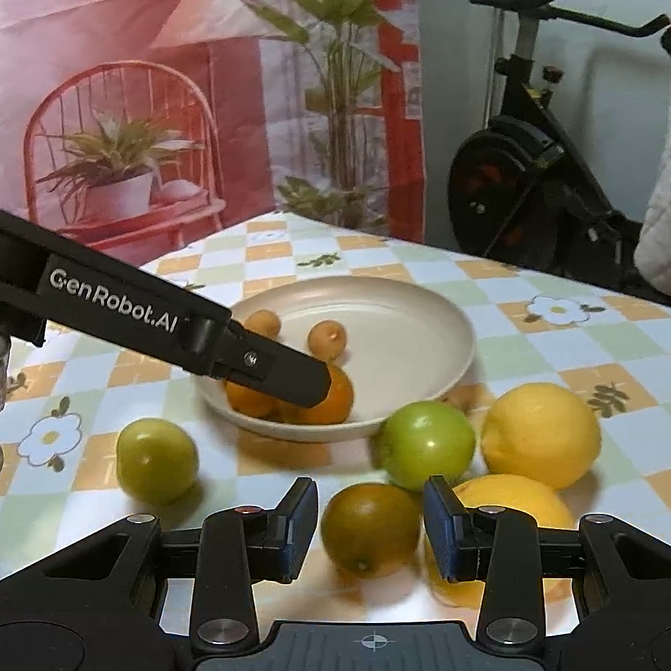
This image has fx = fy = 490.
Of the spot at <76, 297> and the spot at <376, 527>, the spot at <76, 297> is higher.
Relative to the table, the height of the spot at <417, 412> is 4 cm.
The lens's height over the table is 20 cm.
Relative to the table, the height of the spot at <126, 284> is 16 cm.
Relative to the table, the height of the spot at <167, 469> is 3 cm.
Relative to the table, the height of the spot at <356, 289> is 2 cm.
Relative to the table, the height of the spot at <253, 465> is 0 cm.
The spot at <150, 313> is 15 cm above the table.
